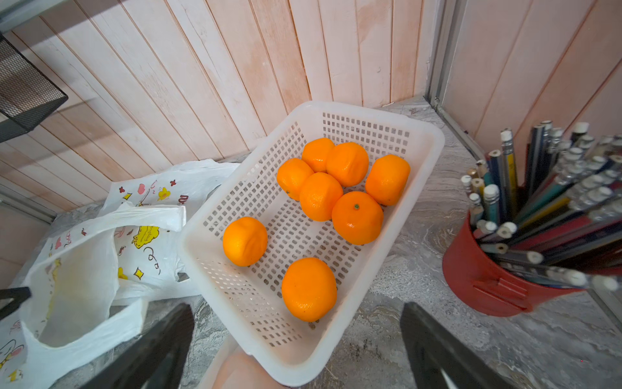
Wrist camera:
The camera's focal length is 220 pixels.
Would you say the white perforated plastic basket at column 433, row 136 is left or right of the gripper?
Right.
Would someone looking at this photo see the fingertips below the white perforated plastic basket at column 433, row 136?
Yes.
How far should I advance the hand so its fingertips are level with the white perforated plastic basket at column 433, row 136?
23.5 cm.
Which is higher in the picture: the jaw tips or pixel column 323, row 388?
The jaw tips.
